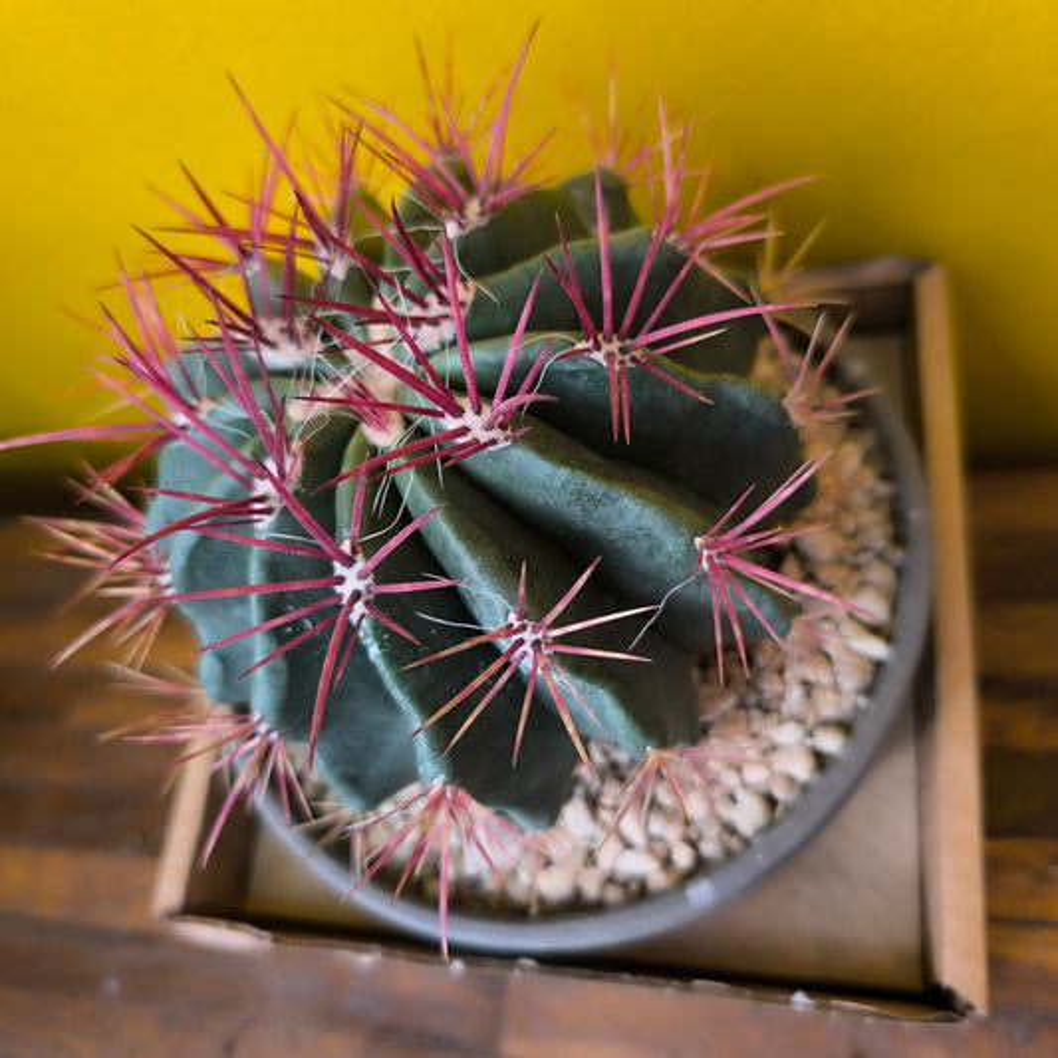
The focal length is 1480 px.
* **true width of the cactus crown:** 12.9 centimeters
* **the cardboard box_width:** 18.1 centimeters
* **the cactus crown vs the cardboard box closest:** The cactus crown
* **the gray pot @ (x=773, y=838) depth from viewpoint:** 30.4 centimeters
